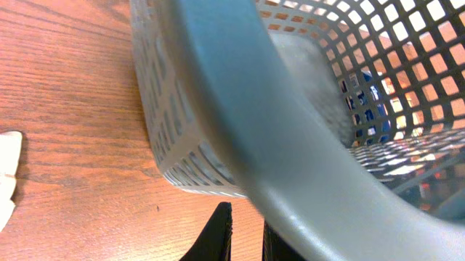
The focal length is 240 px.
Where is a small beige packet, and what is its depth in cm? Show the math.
Position in the image: (11, 137)
Edge pixels: (11, 131), (11, 214)
Span in pixels = 214 - 131 = 83 px
True span: about 7.8 cm
Depth = focal length * true span / span in pixels = 240 * 7.8 / 83 = 22.6 cm
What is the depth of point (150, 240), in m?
0.264
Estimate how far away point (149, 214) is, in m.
0.271
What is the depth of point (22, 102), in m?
0.248
